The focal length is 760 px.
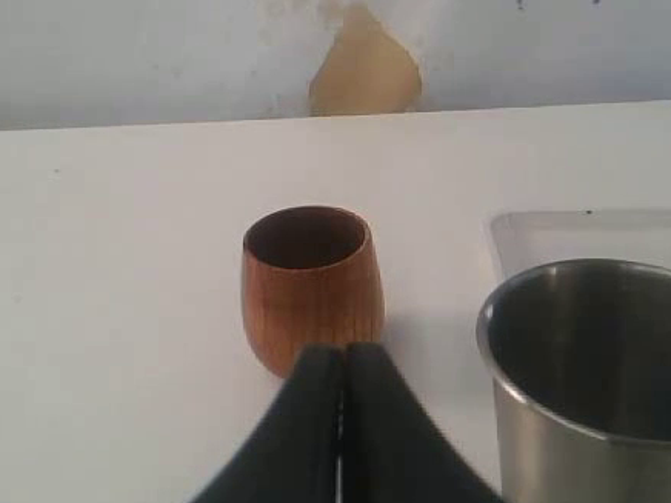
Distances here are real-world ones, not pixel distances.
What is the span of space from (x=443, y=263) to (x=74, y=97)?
422 millimetres

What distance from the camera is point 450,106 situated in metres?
0.731

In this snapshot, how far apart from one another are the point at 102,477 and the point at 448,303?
0.215 meters

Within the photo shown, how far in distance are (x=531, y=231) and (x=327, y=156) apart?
195 mm

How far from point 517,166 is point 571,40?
169mm

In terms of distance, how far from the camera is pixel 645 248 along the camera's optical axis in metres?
0.504

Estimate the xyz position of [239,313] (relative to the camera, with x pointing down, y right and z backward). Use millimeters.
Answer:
(37, -59, -467)

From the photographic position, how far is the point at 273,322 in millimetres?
372

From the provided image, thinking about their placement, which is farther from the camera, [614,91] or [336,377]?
[614,91]

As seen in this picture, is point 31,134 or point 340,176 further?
point 31,134

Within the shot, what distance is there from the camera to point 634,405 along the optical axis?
332 mm

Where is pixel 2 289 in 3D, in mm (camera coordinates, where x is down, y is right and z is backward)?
(24, -216, -497)

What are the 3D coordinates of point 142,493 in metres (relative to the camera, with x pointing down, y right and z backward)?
(0.111, -0.090, -0.365)

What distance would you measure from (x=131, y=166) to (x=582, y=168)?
370 millimetres

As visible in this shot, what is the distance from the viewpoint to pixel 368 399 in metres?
0.098

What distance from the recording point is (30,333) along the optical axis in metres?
0.460

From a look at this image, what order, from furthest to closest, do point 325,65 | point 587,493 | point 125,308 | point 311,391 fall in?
point 325,65
point 125,308
point 587,493
point 311,391

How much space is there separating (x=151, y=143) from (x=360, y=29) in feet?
0.710

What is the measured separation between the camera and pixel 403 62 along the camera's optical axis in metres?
0.697

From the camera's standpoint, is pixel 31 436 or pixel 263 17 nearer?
pixel 31 436

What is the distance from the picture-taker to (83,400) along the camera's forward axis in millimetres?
412

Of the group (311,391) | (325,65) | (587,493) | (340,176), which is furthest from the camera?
(325,65)

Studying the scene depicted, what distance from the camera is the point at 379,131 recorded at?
0.677 m
